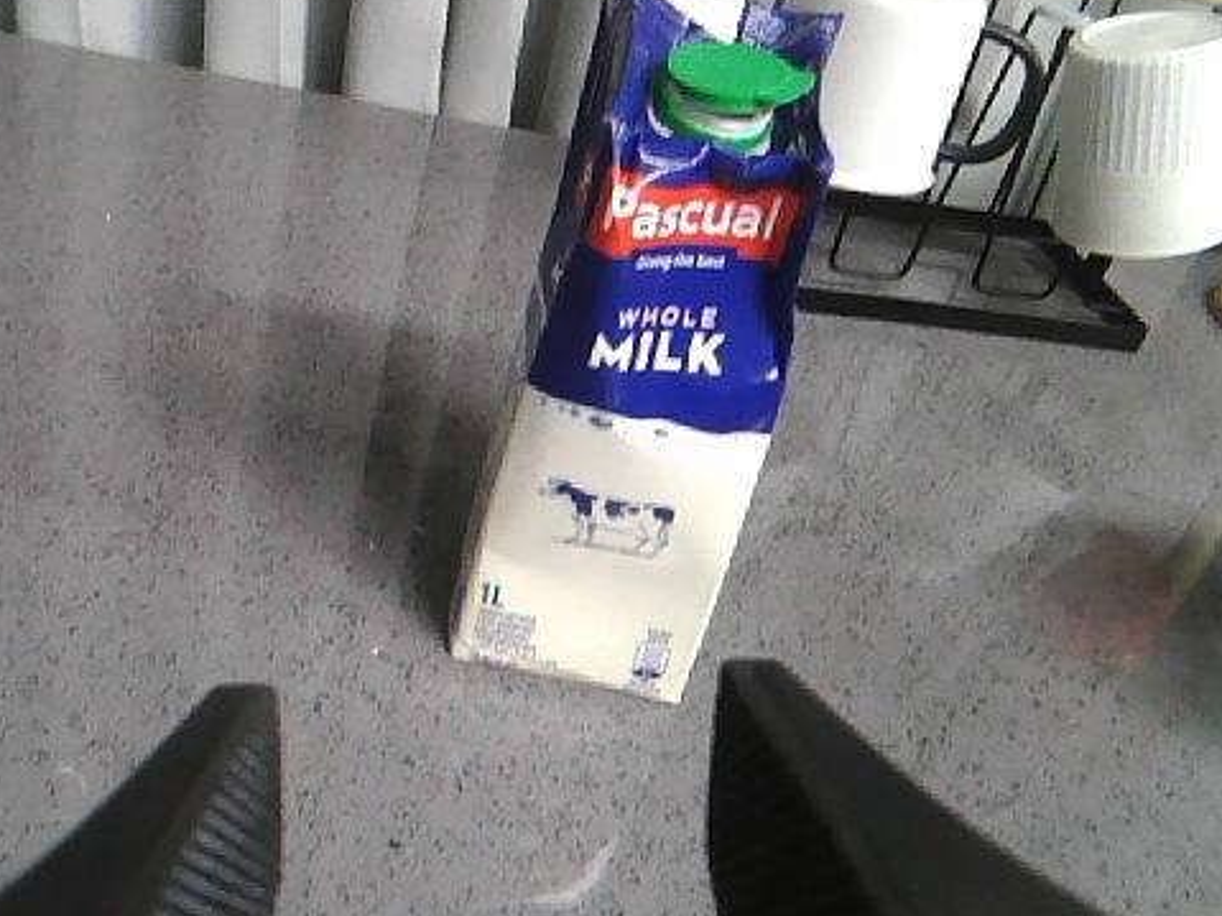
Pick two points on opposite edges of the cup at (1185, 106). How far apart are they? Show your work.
Actual span ≈ 11.1 cm
Edges: (1164, 255), (1198, 15)
Apparent span = √((1198 - 1164)² + (255 - 15)²) = 242 px
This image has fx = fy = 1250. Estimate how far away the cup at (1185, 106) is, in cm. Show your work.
Distance = focal length · actual span / apparent span = 1250 · 11.1 / 242 = 57.3 cm
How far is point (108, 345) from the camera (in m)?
0.493
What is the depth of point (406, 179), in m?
0.673
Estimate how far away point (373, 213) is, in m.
0.632
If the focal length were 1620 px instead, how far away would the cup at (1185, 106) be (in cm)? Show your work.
Distance = focal length · actual span / apparent span = 1620 · 11.1 / 242 = 74.3 cm
